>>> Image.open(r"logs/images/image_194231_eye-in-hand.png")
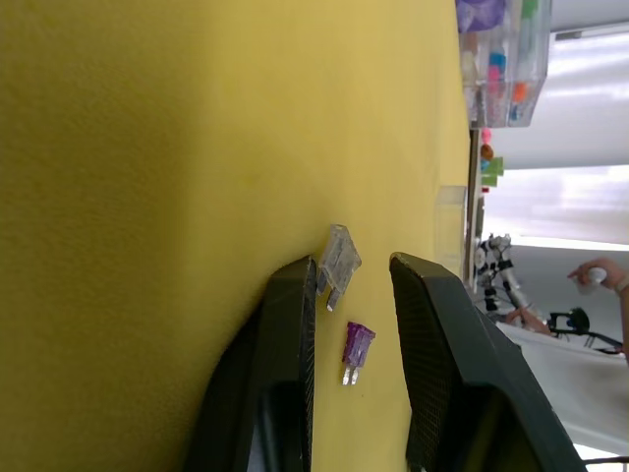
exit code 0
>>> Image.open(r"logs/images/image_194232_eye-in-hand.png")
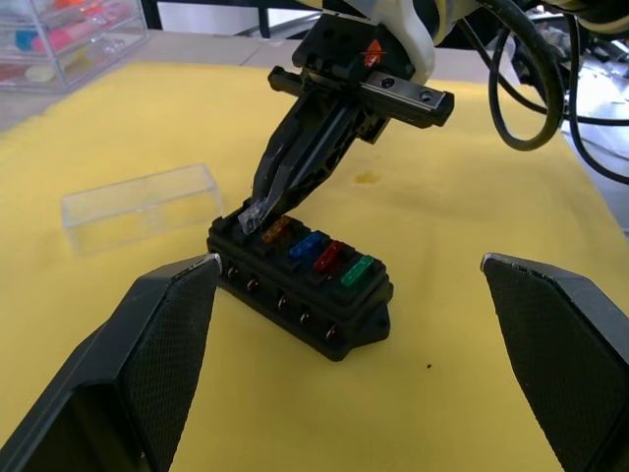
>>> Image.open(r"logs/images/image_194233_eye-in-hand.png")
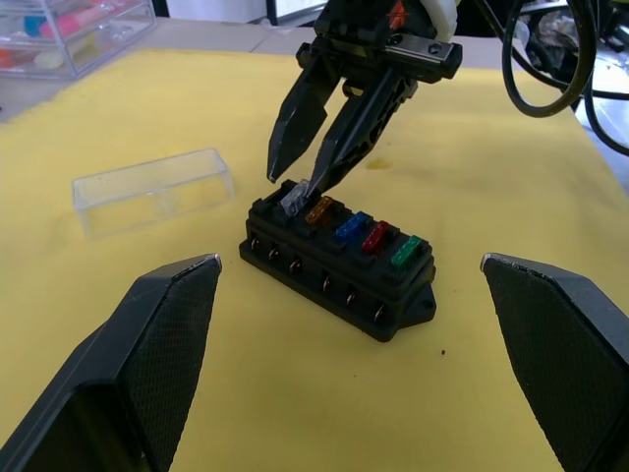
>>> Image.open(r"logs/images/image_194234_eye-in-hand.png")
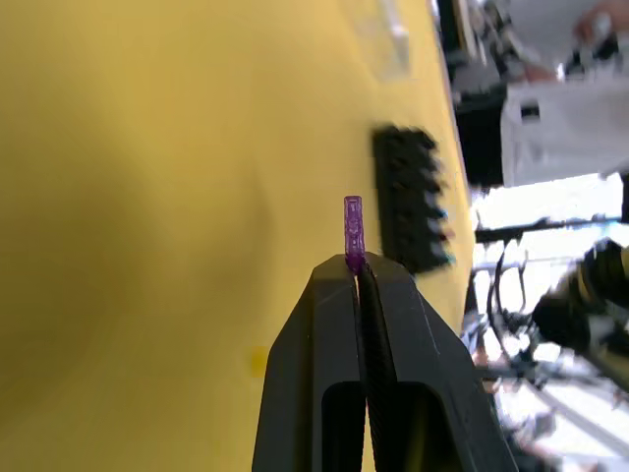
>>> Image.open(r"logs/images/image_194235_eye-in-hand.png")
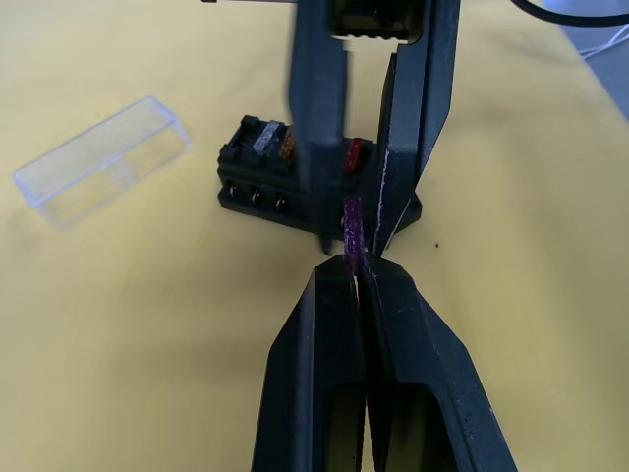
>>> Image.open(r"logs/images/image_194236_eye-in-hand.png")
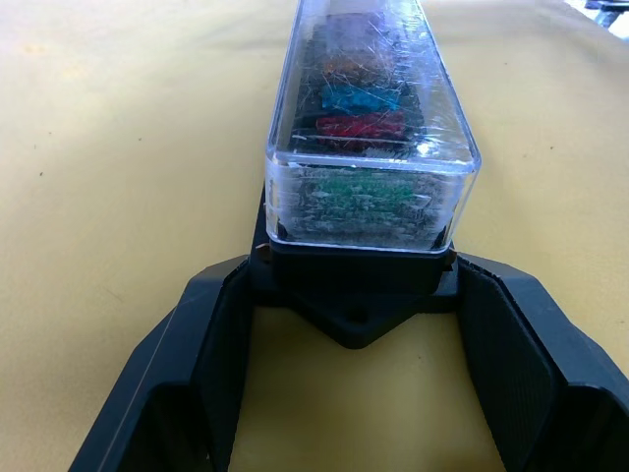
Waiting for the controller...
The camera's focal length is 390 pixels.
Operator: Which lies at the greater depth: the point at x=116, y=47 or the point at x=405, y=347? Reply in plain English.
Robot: Farther: the point at x=116, y=47
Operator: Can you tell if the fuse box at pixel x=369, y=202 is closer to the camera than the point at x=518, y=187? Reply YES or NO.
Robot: YES
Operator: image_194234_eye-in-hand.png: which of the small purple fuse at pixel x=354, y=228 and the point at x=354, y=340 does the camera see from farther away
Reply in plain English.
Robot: I think the small purple fuse at pixel x=354, y=228.
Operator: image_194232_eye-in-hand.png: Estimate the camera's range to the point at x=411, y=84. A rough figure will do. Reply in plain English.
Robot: The point at x=411, y=84 sits about 175 mm away.
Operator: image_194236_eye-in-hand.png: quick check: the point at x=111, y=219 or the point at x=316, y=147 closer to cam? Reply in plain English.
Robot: The point at x=316, y=147, it seems.
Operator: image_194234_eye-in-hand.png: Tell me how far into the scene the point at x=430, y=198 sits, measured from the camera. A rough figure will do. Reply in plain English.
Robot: The point at x=430, y=198 sits about 248 mm away.
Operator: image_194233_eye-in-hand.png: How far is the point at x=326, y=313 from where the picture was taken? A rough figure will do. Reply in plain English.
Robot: It's roughly 182 mm from the lens.
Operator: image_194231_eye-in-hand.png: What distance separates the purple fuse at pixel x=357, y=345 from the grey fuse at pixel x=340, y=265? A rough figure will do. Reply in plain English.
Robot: Somewhere around 36 mm.
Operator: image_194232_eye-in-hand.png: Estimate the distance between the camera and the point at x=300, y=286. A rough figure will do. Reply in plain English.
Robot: Somewhere near 170 mm.
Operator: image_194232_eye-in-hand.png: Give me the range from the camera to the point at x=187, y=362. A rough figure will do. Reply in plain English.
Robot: That's 79 mm.
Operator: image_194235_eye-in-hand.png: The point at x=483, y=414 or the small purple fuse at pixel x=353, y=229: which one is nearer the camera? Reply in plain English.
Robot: The point at x=483, y=414 is closer to the camera.
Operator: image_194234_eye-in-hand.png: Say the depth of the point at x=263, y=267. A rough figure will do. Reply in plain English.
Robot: Depth: 130 mm.
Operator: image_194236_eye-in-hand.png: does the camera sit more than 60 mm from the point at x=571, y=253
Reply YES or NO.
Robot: YES
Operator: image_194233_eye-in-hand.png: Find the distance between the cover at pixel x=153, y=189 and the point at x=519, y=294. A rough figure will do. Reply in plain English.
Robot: About 213 mm.
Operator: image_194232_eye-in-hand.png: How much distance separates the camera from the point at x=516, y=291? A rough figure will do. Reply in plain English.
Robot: Roughly 86 mm from the viewpoint.
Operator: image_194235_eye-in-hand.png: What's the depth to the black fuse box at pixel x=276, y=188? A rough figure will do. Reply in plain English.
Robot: Its depth is about 183 mm.
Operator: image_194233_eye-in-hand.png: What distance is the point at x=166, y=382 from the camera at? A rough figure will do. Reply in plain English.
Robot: It's about 69 mm away.
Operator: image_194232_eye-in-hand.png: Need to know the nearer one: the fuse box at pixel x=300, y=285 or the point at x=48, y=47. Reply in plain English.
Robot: Looks like the fuse box at pixel x=300, y=285.
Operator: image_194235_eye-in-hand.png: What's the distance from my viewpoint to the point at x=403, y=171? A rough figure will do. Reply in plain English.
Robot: Maybe 98 mm.
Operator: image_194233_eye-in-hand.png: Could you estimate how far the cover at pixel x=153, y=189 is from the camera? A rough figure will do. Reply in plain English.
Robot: That's 237 mm.
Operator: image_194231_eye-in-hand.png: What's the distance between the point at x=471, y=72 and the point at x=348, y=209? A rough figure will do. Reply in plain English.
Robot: Around 533 mm.
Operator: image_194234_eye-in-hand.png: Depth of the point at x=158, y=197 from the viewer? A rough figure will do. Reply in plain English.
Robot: Depth: 100 mm.
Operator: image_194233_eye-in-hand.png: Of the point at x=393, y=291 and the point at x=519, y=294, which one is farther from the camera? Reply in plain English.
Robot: The point at x=393, y=291.
